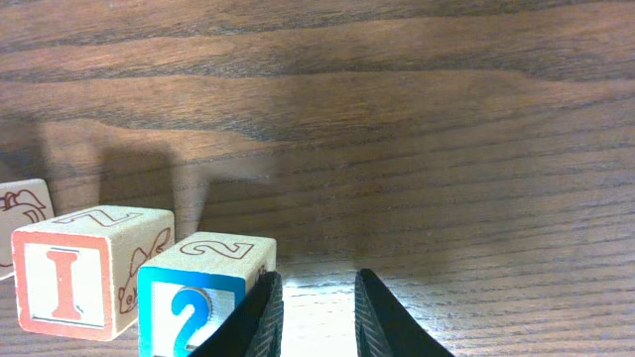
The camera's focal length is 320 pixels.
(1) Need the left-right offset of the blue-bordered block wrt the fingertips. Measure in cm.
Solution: Left 2.9 cm
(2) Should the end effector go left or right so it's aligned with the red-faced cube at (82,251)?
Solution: Left
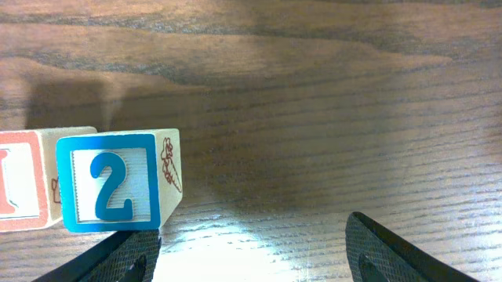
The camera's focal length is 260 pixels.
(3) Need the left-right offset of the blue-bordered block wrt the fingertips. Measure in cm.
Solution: Left 3.7 cm
